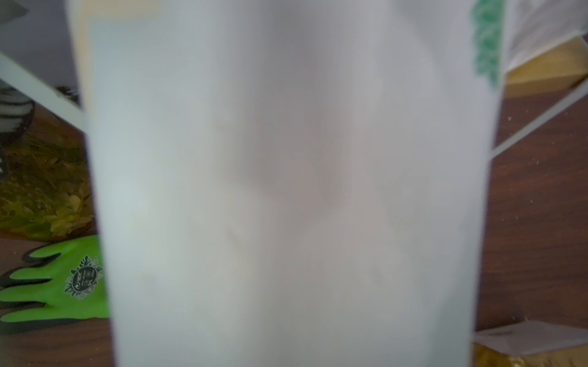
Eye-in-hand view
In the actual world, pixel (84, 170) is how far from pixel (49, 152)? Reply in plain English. From pixel (84, 170) to pixel (49, 152) it is 3.6 cm.
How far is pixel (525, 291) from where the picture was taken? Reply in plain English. The camera depth at pixel (525, 291) is 22.5 cm.
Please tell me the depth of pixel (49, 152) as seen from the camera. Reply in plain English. From the viewpoint of this photo, pixel (49, 152) is 23.2 cm away.
